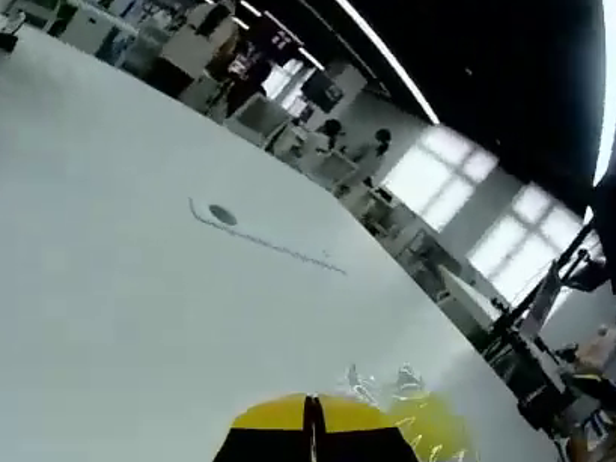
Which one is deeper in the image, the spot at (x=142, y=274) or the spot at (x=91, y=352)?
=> spot at (x=142, y=274)
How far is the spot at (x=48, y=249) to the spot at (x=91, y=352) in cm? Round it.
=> 8
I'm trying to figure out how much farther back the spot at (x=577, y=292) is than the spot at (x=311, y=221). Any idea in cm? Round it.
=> 247
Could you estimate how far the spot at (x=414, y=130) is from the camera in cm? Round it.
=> 573
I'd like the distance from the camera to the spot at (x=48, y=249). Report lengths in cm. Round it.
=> 16
